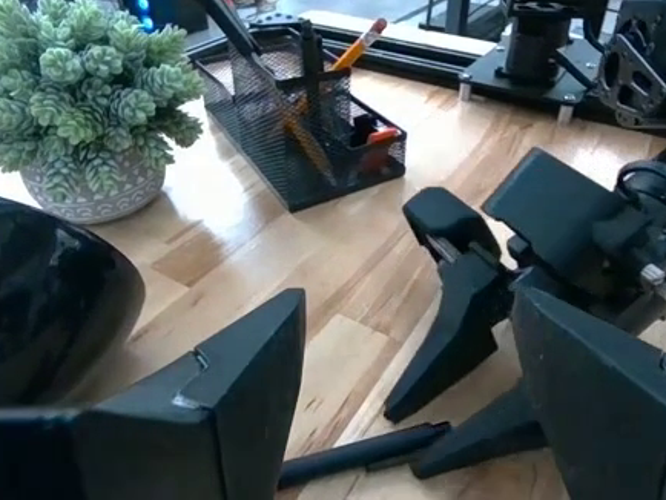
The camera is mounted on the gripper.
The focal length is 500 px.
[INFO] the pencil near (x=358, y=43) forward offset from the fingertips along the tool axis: 0.229 m
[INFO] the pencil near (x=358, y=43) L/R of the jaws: left
